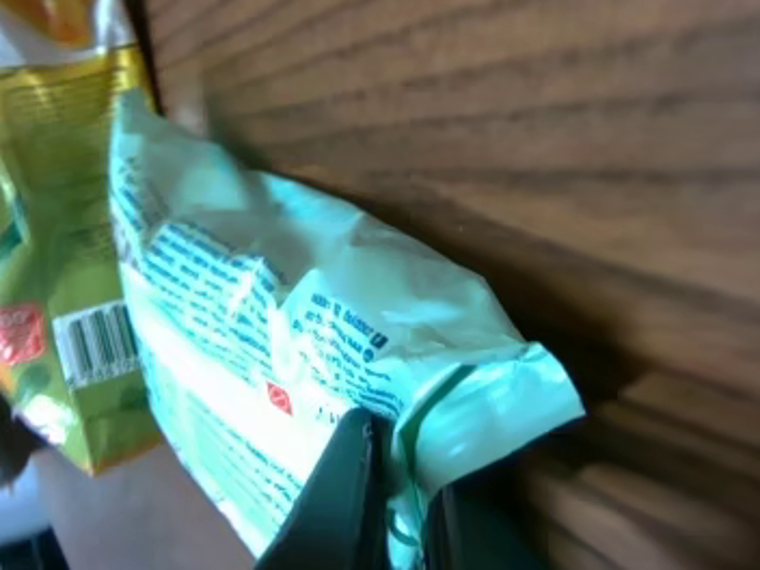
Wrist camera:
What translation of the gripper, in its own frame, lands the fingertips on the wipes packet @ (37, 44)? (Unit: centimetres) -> It's 9.4 centimetres to the left, 3.2 centimetres up and 10.5 centimetres forward in the gripper's frame.
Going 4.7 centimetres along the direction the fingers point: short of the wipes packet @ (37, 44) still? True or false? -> True
